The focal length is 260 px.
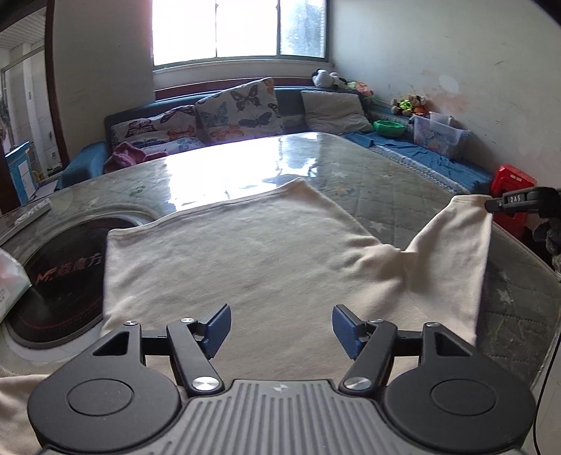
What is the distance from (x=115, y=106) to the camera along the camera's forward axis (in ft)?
4.62

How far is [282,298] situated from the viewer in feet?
0.70

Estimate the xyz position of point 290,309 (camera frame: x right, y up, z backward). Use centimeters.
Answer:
(0.8, -5.1, -20.4)

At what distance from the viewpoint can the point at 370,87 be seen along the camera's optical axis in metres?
2.26

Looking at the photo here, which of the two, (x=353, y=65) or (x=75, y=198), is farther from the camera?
(x=353, y=65)

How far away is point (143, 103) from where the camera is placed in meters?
1.51

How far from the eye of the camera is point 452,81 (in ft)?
4.74

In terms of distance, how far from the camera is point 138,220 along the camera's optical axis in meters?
0.33

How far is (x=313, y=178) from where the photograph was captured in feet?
1.37

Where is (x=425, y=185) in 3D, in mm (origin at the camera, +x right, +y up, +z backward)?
(261, 111, -413)

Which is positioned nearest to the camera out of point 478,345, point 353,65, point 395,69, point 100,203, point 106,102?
point 478,345

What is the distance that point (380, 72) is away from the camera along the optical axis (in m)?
2.06

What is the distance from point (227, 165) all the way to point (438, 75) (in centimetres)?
218.8

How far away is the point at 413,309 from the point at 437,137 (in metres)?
1.95

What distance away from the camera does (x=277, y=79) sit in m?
2.21

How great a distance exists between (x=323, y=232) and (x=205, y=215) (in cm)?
14.5

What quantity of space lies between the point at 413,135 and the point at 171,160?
6.450 ft

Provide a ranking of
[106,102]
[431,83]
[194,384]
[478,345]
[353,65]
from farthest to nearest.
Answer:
1. [353,65]
2. [431,83]
3. [106,102]
4. [478,345]
5. [194,384]

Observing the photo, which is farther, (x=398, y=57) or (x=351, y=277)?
(x=398, y=57)

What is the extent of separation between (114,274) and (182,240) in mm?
86

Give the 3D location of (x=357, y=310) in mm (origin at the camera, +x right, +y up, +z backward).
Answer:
(61, -51, -199)

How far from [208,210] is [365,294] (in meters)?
0.21

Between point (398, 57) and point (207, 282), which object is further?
point (398, 57)
